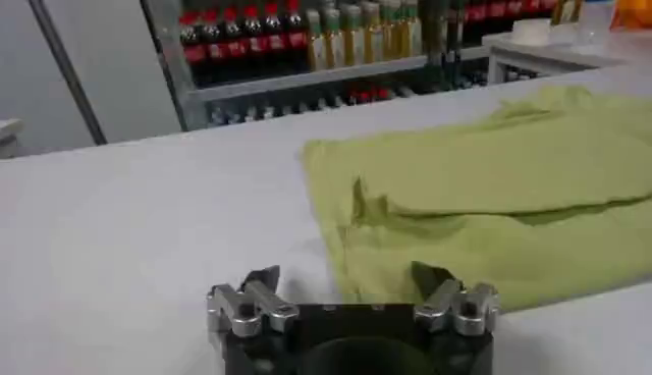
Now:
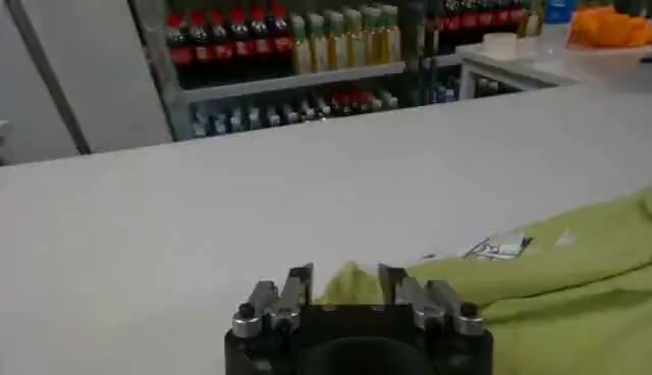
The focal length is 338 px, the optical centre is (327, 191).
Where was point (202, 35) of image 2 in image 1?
[215, 32]
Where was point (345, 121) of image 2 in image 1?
[357, 110]
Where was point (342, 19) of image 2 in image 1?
[360, 12]
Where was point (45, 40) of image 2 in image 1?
[70, 45]
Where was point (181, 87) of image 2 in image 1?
[195, 86]
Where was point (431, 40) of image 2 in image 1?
[455, 31]
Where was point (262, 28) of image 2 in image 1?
[276, 23]
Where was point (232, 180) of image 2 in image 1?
[226, 172]
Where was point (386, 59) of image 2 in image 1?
[406, 53]
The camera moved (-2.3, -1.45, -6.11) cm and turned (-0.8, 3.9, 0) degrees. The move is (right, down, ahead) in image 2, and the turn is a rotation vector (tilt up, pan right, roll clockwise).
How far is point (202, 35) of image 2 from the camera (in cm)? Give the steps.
Same point in image 1: (215, 32)
Lens distortion: small
With the camera's turn undone = (215, 32) rotated by (0.8, -3.9, 0) degrees = (188, 22)
Parallax in x = 188 - 202 = -14 px
Pixels from centre = 188 - 327 = -139 px
Depth = (focal length · move right - pixels from centre · move ahead) / parallax = (338 · (-2.3) - (-139) · (-6.11)) / (-14) = (-777.4 - 849.29) / (-14) = -1626.69 / (-14) = 116.2 cm
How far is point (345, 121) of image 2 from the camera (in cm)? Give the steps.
Same point in image 1: (357, 110)
Lens distortion: small
With the camera's turn undone = (357, 110) rotated by (0.8, -3.9, 0) degrees = (334, 105)
Parallax in y = 105 - 121 = -16 px
Pixels from centre = 105 - 191 = -86 px
Depth = (focal length · move down - pixels from centre · move ahead) / parallax = (338 · (-1.45) - (-86) · (-6.11)) / (-16) = (-490.1 - 525.46) / (-16) = -1015.56 / (-16) = 63.5 cm
